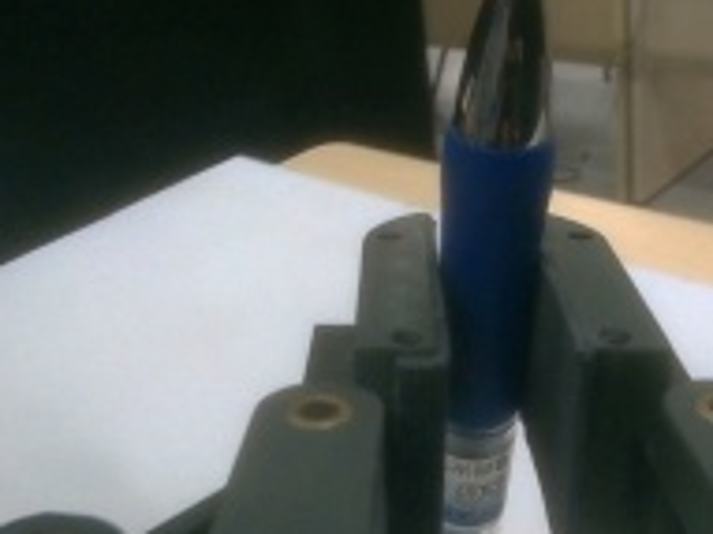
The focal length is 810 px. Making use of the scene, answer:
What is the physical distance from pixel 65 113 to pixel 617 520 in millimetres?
1198

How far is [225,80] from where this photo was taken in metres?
1.369

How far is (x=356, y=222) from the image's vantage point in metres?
0.533

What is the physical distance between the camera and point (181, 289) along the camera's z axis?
1.619 feet

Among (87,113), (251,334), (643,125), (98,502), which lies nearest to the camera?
(98,502)

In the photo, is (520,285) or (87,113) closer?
(520,285)

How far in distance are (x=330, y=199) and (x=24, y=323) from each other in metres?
0.210

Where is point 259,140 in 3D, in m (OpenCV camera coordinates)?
(-0.170, -0.226, 1.441)

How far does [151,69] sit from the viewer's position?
4.129 ft

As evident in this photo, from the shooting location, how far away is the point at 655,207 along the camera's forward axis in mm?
1886

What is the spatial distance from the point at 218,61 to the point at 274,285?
3.141 feet

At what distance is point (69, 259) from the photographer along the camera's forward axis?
550 millimetres

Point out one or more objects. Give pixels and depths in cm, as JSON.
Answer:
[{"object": "blue pen", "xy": [494, 225], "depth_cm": 8.6}]

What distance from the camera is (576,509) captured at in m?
0.078

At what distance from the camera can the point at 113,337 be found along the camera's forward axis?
45.8 cm

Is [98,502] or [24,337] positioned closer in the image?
[98,502]

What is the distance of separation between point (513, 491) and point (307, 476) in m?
0.267

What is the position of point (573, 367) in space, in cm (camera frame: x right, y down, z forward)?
(2.0, 0.9, 7.5)
